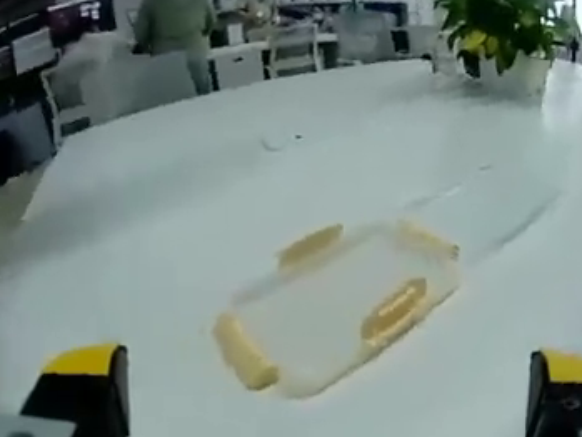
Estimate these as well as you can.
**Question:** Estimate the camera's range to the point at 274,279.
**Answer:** Approximately 30.0 centimetres.

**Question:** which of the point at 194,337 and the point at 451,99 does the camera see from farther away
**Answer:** Farther: the point at 451,99

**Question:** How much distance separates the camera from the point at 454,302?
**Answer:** 24.3 centimetres or so.

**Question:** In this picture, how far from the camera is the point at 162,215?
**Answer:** Approximately 42.2 centimetres.

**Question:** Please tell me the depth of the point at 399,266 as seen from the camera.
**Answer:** Depth: 28.9 centimetres.

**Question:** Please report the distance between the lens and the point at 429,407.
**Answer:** 17.7 centimetres or so.

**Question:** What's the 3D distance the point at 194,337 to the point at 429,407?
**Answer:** Best guess: 17.4 centimetres.

